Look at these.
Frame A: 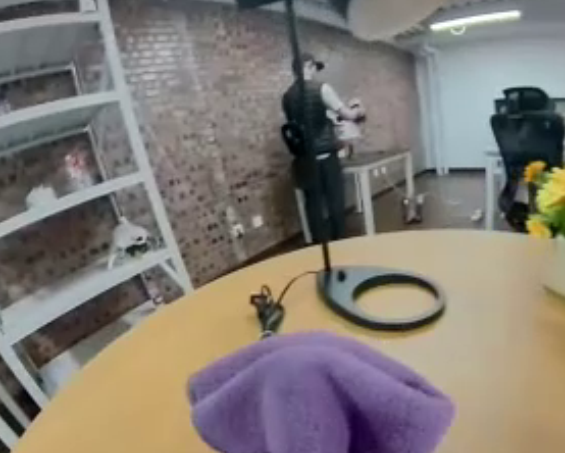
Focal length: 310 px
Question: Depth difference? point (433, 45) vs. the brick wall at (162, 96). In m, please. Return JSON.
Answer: {"answer_m": 2.17}

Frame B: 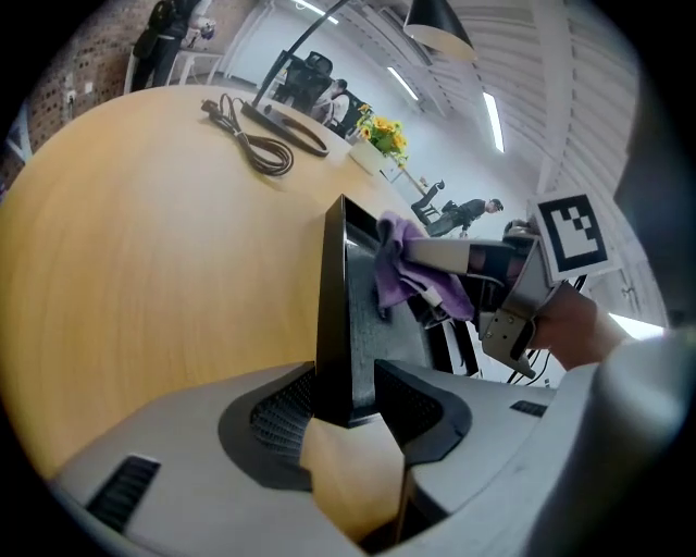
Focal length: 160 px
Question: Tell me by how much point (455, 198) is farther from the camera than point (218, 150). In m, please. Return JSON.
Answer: {"answer_m": 2.83}

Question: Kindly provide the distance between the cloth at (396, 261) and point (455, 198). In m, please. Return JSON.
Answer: {"answer_m": 3.95}

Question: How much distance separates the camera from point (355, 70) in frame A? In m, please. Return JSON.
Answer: {"answer_m": 3.82}

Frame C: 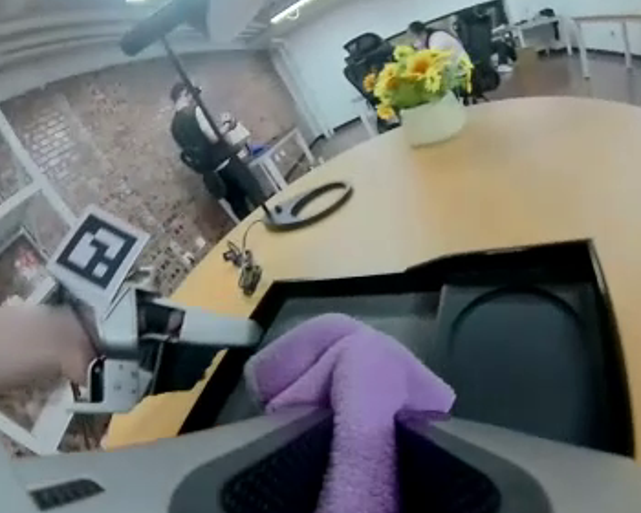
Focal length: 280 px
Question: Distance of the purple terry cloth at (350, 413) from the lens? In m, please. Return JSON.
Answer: {"answer_m": 0.09}

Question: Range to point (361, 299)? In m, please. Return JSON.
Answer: {"answer_m": 0.25}

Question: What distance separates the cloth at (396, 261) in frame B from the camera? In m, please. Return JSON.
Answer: {"answer_m": 0.17}

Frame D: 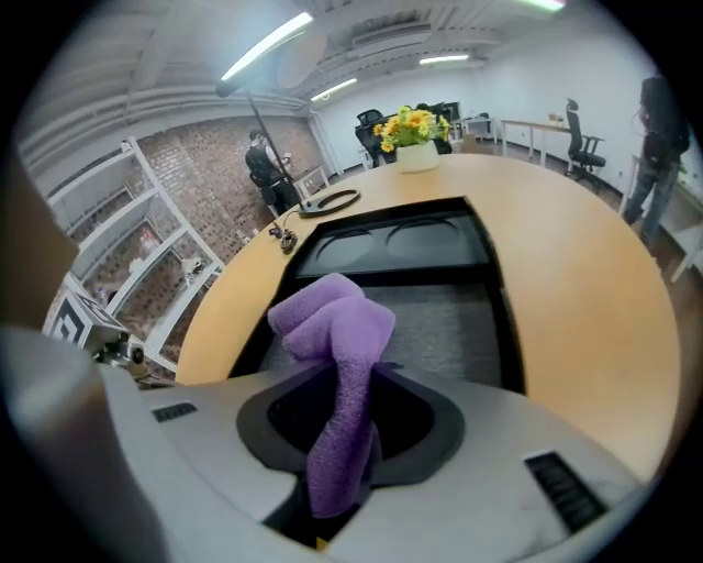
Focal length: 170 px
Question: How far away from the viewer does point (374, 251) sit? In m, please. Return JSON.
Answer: {"answer_m": 0.18}

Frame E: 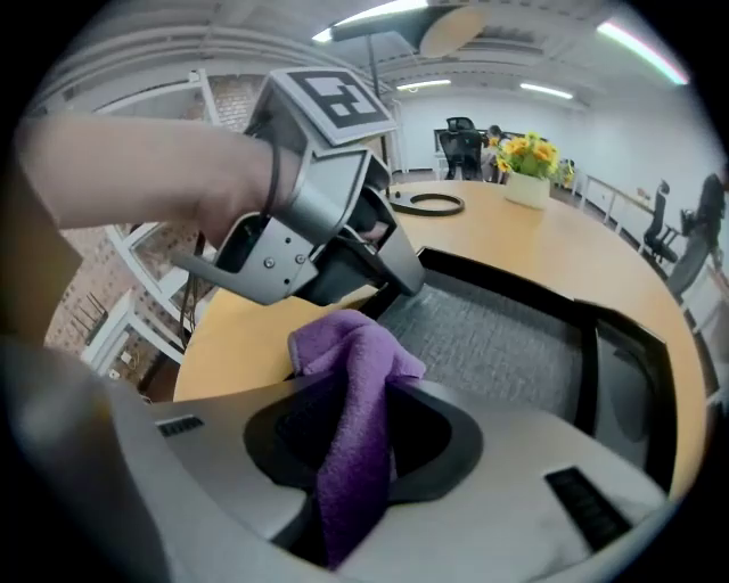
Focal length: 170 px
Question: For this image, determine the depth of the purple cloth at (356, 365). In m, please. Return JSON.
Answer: {"answer_m": 0.07}

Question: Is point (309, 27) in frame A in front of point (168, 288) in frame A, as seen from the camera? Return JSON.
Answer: {"answer": false}

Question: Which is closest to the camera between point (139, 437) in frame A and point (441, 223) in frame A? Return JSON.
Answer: {"answer": "point (139, 437) in frame A"}

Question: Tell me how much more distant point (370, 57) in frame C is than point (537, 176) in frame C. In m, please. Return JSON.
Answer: {"answer_m": 1.35}

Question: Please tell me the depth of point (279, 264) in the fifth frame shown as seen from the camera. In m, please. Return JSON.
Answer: {"answer_m": 0.10}

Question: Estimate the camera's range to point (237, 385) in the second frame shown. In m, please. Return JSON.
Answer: {"answer_m": 0.06}

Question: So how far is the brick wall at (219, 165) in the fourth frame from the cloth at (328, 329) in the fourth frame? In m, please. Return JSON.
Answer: {"answer_m": 2.99}

